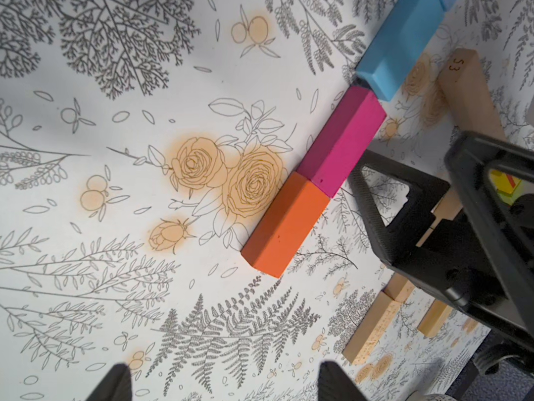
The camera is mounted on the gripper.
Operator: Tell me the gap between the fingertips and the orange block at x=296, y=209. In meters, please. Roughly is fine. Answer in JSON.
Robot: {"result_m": 0.12}
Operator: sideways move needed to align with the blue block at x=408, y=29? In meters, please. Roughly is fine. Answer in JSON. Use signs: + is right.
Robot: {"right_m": 0.11}
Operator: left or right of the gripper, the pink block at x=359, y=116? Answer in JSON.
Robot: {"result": "right"}
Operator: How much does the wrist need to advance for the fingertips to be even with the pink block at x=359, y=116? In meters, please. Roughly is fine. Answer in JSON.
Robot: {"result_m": 0.13}
